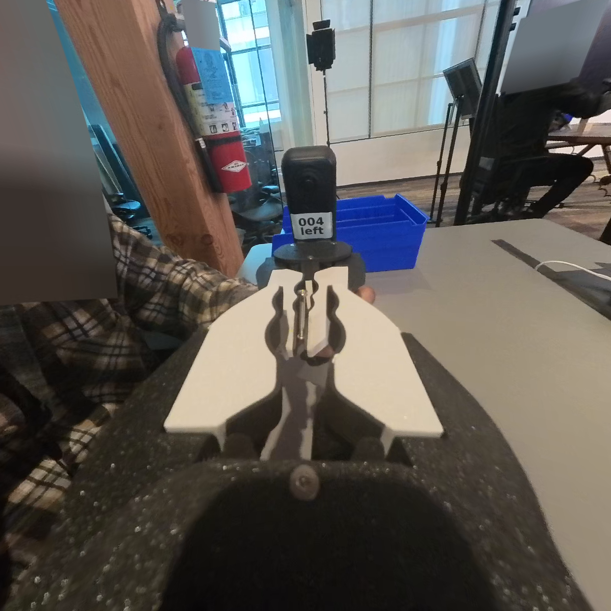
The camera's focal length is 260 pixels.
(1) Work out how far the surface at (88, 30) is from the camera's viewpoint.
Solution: ~52 cm
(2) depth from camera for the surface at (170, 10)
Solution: ~58 cm
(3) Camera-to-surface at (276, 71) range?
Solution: ~371 cm
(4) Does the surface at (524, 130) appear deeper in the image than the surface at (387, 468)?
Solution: yes
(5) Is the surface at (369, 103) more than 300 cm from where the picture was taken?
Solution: yes
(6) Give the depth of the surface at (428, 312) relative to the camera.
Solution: ~40 cm
